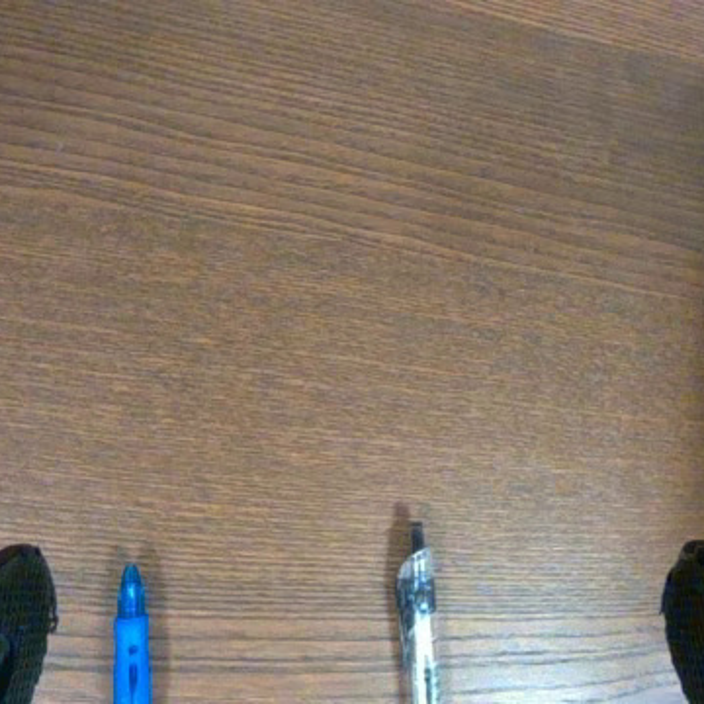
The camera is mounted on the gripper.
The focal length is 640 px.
Camera frame vertical offset sign from the gripper's centerline for the blue pen ... down
the blue pen left-right offset from the fingertips (cm; use signs: + is right) ... -8
remaining stroke from fingertips to the blue pen (cm) ... 8
